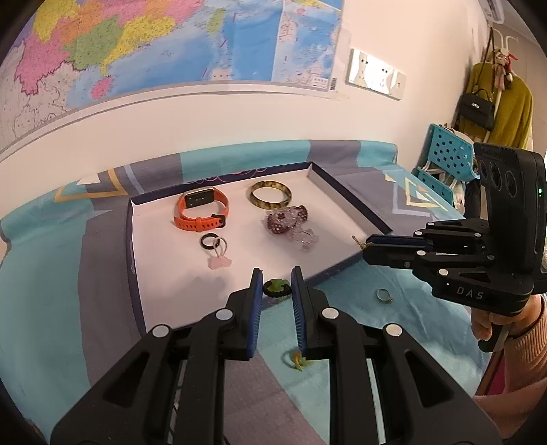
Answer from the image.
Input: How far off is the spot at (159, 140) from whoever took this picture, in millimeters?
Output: 275mm.
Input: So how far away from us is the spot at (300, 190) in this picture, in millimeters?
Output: 332mm.
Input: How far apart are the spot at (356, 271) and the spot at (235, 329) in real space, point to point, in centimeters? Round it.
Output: 19cm.
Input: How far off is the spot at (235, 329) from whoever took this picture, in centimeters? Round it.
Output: 7cm.
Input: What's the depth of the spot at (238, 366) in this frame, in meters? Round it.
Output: 0.14m.
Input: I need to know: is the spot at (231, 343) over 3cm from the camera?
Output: Yes.
